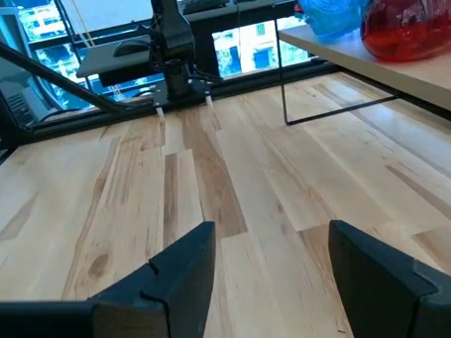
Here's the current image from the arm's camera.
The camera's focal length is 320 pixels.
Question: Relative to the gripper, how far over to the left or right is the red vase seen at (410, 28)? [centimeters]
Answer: Right 10.0 centimeters

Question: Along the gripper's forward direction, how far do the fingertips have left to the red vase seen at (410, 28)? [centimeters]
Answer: Approx. 14.0 centimeters

